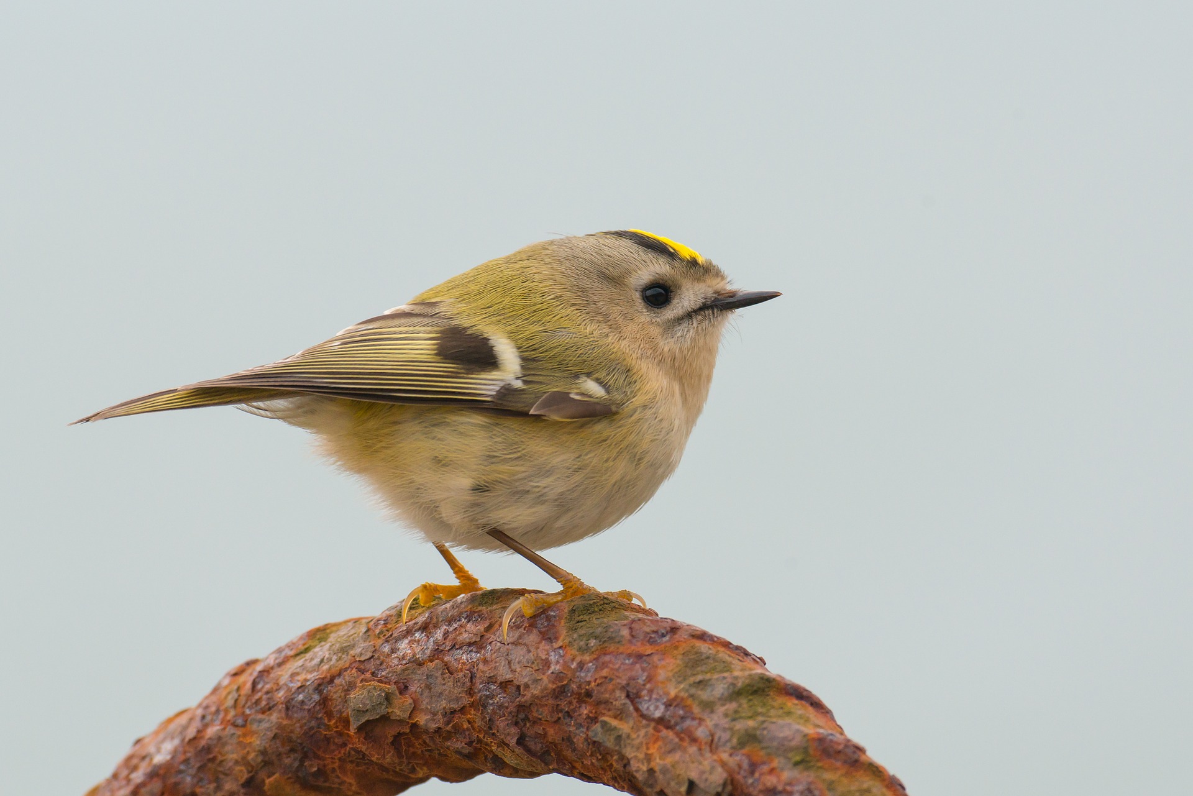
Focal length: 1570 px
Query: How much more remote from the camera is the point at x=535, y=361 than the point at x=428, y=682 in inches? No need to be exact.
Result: 1 inch
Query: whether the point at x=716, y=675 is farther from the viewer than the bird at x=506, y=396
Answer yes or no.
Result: No
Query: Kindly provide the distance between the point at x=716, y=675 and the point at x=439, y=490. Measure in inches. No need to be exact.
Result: 2 inches
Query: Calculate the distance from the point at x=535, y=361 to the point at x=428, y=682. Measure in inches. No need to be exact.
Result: 2 inches
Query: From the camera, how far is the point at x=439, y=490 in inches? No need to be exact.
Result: 8 inches
